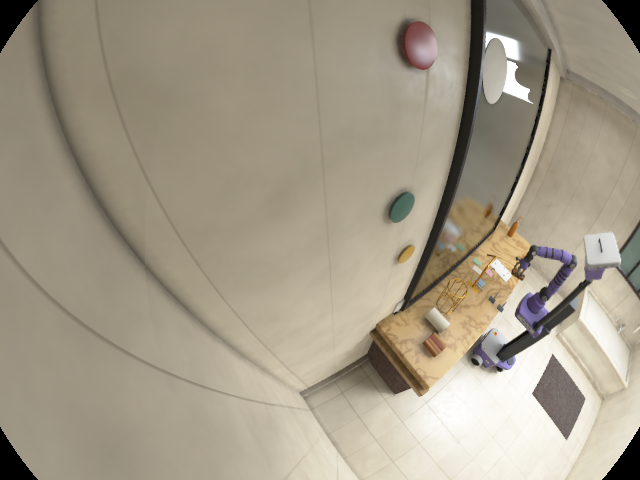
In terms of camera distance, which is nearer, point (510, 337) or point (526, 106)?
point (526, 106)

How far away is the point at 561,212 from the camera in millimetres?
1769

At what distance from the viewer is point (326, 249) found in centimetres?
58.7

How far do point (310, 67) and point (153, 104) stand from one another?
24.1cm

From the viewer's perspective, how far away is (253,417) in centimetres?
44.8

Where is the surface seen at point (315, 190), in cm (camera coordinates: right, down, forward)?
(-0.9, -10.1, 44.7)

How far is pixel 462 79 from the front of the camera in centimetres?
43.5

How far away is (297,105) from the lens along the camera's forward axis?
0.315 metres

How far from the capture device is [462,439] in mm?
1210

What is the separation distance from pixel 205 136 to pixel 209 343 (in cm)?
49.0

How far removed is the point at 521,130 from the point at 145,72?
1679mm

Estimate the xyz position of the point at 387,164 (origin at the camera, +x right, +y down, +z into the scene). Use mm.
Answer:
(164, -184, 505)

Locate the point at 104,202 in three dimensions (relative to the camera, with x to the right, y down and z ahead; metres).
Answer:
(-0.336, -0.059, 0.229)

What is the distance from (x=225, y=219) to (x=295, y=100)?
0.239m

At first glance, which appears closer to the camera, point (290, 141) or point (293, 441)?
point (290, 141)

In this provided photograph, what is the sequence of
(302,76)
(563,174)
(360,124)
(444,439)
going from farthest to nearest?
(563,174)
(444,439)
(360,124)
(302,76)

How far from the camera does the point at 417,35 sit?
283 mm

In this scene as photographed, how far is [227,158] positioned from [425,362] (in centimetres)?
143.3

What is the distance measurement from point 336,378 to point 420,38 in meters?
2.323

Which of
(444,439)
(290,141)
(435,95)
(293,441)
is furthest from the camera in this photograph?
(444,439)

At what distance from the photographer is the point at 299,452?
55.3 centimetres

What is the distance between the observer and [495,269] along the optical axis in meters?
1.507

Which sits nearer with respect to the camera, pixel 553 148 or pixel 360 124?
pixel 360 124
